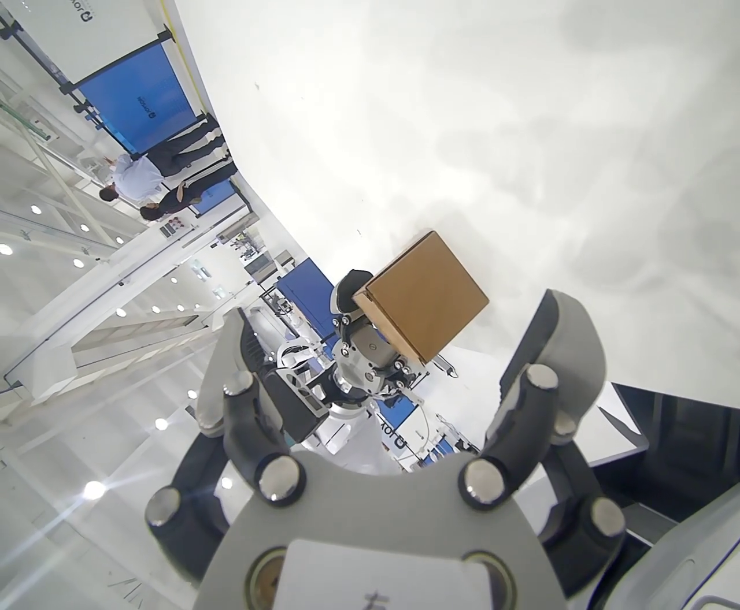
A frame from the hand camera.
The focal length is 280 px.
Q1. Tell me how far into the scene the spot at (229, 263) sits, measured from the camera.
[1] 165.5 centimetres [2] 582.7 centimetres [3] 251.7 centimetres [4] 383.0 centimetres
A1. [2] 582.7 centimetres

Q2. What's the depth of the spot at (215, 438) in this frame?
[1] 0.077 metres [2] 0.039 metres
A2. [1] 0.077 metres

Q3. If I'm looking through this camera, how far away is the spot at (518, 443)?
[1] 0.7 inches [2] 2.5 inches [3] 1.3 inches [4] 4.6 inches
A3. [2] 2.5 inches

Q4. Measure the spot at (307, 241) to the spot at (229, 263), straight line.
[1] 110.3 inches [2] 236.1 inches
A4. [2] 236.1 inches

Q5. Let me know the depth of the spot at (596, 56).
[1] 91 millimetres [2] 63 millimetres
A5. [1] 91 millimetres

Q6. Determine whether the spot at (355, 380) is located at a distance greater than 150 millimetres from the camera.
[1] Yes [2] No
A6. [1] Yes

